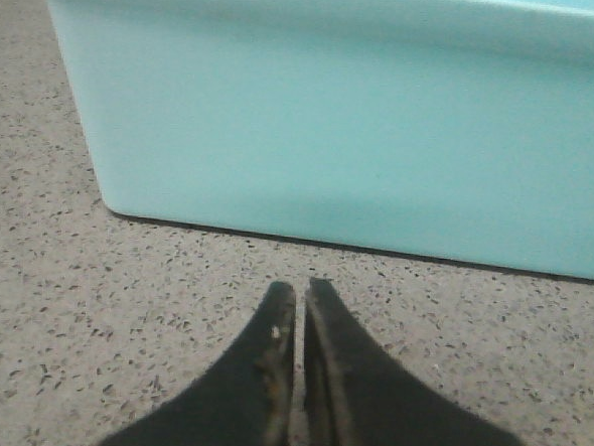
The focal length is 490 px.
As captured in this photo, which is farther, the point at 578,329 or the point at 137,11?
the point at 578,329

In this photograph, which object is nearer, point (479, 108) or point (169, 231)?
point (479, 108)

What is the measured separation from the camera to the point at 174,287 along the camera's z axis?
0.178m

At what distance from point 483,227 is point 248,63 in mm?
105

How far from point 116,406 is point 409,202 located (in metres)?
0.115

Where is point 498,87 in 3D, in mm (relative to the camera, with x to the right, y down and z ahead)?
(61, -41, 148)

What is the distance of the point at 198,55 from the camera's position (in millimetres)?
150

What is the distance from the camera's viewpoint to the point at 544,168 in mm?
166

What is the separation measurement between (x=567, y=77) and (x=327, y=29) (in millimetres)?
71

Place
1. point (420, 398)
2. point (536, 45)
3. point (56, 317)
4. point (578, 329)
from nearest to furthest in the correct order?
1. point (420, 398)
2. point (536, 45)
3. point (56, 317)
4. point (578, 329)

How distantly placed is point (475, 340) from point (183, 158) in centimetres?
12.1

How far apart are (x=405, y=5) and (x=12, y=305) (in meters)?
0.153

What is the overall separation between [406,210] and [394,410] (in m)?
0.128

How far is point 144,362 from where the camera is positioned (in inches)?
6.09

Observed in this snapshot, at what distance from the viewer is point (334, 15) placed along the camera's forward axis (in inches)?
5.41

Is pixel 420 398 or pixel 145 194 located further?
pixel 145 194

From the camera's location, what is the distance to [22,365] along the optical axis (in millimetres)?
150

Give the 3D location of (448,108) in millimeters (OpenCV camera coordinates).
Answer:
(47, -36, 154)

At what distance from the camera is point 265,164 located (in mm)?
176

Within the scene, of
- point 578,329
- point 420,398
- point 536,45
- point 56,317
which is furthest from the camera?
point 578,329

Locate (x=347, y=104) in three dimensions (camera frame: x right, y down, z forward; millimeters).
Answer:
(16, -38, 156)

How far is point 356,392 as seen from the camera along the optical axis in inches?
2.65

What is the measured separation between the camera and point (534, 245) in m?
0.190
